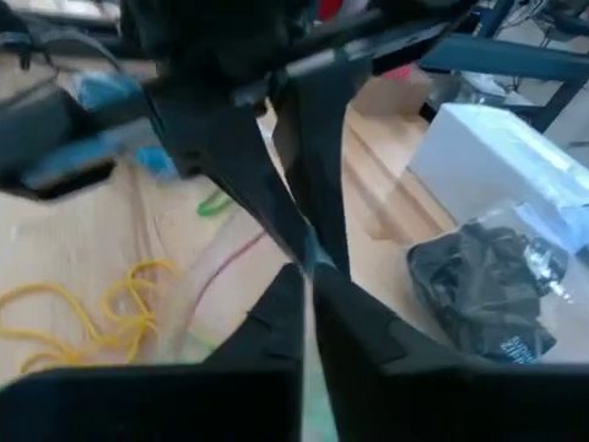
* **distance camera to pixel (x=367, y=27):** 14.1 cm
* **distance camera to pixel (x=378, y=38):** 14.2 cm
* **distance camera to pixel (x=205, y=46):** 12.5 cm
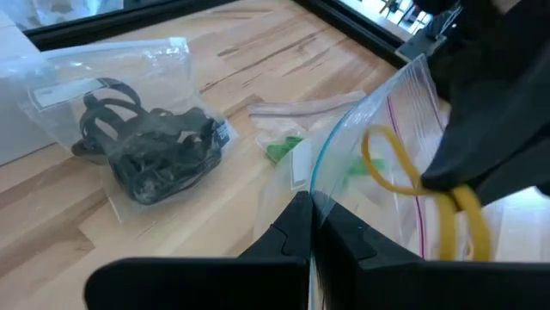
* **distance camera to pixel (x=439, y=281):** 3.4 cm
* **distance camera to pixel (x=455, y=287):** 3.4 cm
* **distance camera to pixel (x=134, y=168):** 21.4 cm
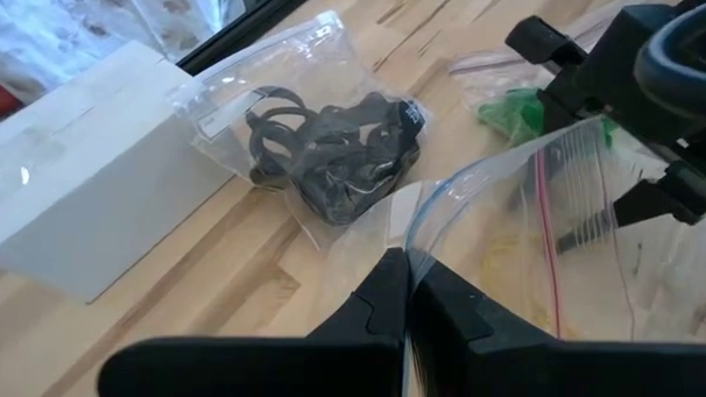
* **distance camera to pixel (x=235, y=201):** 29.8 cm
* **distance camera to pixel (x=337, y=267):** 25.3 cm
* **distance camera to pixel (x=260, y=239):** 27.6 cm
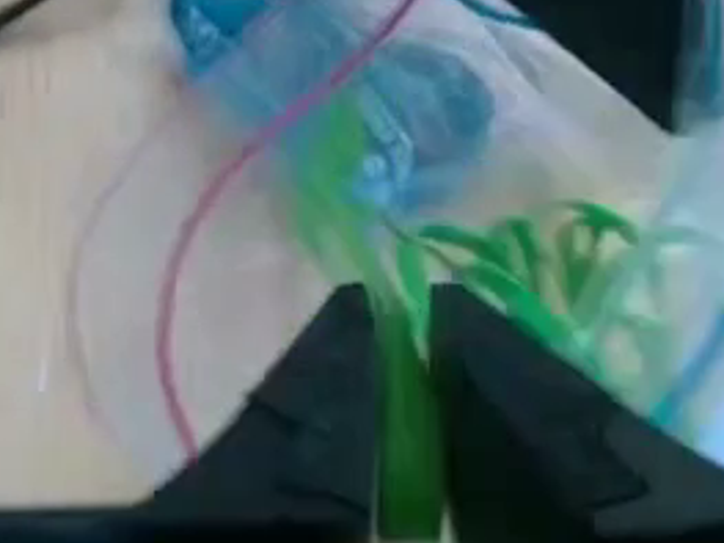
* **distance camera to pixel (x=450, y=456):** 9.9 cm
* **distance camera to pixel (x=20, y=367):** 27.1 cm
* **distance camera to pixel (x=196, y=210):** 31.4 cm
